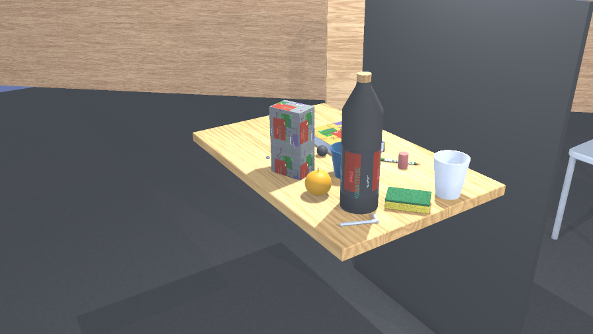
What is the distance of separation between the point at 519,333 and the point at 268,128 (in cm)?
100.8

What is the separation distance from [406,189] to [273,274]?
1.205 meters

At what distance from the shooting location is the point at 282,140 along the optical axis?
51.92 inches

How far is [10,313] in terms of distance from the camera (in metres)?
2.092

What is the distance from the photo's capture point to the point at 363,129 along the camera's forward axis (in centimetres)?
108.9

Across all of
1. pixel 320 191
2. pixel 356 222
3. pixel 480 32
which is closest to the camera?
pixel 356 222

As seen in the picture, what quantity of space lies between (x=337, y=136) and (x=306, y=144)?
23.4cm

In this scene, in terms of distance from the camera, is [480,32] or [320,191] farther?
[480,32]

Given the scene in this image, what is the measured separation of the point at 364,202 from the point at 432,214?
0.510 ft

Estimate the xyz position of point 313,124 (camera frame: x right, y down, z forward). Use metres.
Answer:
(0.042, -0.106, 1.317)

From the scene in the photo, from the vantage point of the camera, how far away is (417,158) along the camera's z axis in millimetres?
1442

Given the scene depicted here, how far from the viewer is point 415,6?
1.645 meters

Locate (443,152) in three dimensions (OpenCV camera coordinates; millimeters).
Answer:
(352, -34, 1249)

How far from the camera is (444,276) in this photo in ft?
6.032

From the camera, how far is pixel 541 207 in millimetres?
1437

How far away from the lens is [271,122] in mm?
1320

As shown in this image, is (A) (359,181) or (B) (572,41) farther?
(B) (572,41)

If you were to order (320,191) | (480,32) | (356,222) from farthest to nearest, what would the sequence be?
(480,32)
(320,191)
(356,222)

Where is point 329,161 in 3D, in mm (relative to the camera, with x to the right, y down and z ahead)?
(90, -15, 1434)

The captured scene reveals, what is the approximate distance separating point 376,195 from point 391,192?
0.176ft

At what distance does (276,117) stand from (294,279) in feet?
3.729

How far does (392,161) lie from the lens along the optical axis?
4.651 feet

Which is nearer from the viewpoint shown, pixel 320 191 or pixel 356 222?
pixel 356 222
